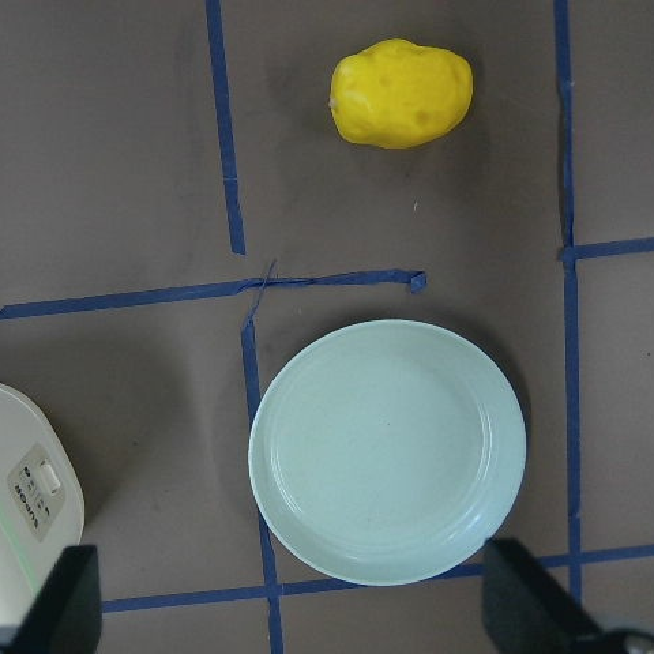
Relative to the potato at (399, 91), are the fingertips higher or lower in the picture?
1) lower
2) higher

1)

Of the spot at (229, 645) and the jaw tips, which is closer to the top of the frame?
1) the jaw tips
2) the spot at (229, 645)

1)

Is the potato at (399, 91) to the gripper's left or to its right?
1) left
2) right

2)

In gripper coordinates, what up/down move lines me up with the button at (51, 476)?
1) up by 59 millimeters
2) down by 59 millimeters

2)

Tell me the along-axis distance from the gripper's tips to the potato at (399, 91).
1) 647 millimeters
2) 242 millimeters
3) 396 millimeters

2)

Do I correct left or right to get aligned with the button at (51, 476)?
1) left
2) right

1)

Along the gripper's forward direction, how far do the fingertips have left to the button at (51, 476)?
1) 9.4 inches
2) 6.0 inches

1)

